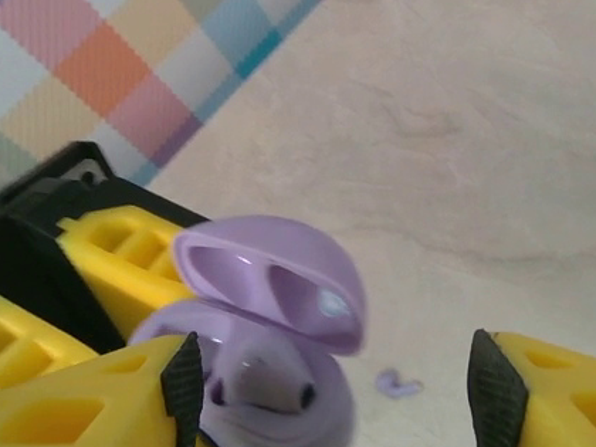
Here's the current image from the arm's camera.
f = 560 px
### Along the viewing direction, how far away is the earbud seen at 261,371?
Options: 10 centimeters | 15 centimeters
10 centimeters

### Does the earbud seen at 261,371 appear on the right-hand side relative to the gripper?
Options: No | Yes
No

